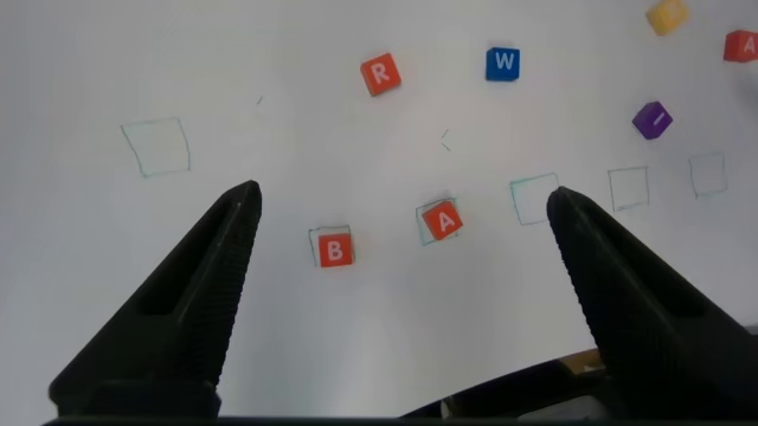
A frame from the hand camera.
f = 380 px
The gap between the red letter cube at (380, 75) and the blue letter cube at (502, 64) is 4 inches.
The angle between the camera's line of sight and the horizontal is 78°.
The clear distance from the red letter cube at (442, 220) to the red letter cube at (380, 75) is 5 inches.
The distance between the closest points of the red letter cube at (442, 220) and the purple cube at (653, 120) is 9 inches.
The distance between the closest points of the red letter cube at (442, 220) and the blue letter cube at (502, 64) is 5 inches.
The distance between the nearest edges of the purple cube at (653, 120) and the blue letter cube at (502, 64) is 6 inches.
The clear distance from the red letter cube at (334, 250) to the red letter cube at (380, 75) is 5 inches.
